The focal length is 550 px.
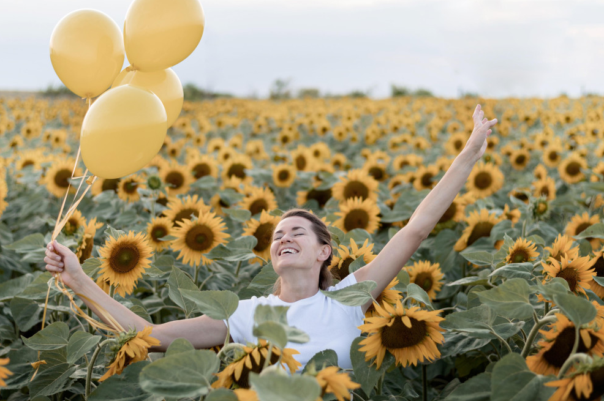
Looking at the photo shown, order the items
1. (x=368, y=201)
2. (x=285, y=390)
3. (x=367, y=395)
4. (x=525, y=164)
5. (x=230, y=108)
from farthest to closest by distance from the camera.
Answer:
(x=230, y=108) → (x=525, y=164) → (x=368, y=201) → (x=367, y=395) → (x=285, y=390)

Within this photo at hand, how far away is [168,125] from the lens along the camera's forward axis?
221cm

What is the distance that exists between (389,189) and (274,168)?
1.01 meters

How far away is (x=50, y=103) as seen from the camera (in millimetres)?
18383

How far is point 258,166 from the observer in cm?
645

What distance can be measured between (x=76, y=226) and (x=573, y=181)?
13.9 feet

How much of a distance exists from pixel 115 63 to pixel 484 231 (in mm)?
2209

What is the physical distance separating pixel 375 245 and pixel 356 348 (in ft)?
5.81

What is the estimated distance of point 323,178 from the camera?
471 cm

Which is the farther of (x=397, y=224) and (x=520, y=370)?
(x=397, y=224)

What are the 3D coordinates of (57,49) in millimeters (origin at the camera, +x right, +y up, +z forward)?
(-945, 586, 2108)

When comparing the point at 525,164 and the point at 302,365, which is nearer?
the point at 302,365

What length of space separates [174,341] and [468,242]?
2.22 meters

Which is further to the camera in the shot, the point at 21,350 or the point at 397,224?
the point at 397,224

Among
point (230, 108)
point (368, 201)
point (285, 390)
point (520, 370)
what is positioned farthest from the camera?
point (230, 108)

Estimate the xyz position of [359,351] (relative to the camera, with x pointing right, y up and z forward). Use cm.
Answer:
(18, -48, 176)

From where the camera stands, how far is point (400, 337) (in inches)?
68.4

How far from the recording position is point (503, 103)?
1399cm

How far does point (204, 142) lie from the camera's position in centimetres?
832

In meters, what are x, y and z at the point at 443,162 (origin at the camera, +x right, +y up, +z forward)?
(1.30, 0.35, 5.10)

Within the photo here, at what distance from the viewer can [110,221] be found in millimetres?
3813

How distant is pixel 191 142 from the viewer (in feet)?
27.0

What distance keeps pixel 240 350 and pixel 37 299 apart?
1496 millimetres
